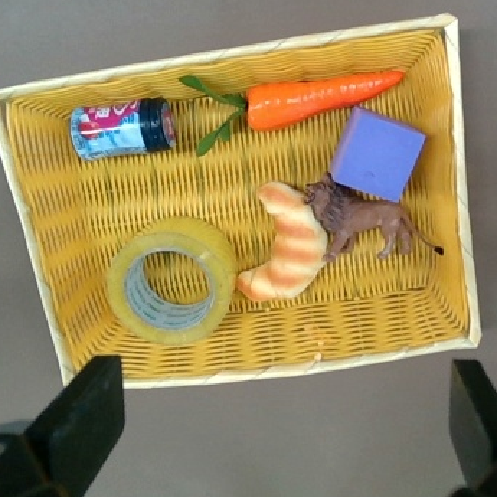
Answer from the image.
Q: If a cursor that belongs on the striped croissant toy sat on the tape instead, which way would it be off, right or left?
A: left
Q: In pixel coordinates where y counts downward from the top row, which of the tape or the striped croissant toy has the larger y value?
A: the tape
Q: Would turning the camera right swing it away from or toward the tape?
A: away from
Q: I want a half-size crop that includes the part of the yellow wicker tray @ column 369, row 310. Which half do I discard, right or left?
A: left
